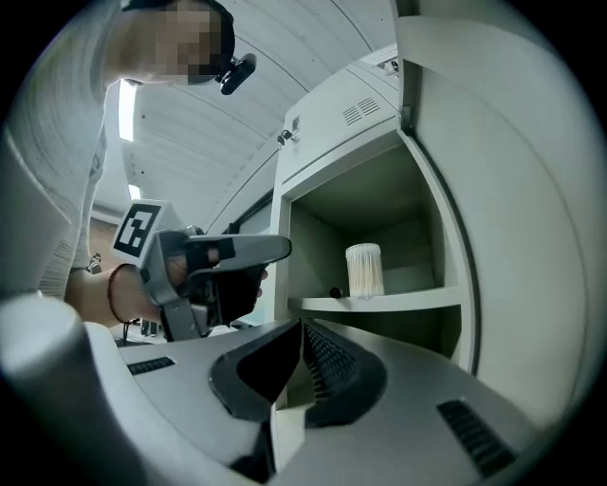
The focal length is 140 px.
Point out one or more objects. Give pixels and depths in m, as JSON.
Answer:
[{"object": "shelf", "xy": [379, 302], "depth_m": 0.172}]

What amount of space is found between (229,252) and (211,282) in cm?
4.5

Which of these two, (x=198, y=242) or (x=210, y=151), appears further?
(x=210, y=151)

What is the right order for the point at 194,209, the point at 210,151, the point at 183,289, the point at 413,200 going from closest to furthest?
the point at 183,289 < the point at 413,200 < the point at 210,151 < the point at 194,209

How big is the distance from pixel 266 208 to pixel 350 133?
2.065 m

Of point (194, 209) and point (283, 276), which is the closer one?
point (283, 276)

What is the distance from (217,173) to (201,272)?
95.98 inches

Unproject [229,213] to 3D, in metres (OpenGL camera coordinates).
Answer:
(-1.416, 0.613, -2.506)

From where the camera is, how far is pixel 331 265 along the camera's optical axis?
1.447ft

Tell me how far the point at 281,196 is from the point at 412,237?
0.460 m

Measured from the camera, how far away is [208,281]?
123 millimetres

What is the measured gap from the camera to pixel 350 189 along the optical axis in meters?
0.303

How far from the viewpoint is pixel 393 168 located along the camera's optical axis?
0.789 feet

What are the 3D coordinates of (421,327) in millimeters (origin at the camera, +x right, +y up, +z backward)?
(380, -263, -347)

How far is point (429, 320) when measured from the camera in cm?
33.7

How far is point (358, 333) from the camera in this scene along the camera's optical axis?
82 millimetres

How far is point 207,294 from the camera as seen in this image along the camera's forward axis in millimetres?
123

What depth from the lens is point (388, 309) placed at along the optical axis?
16.2 cm
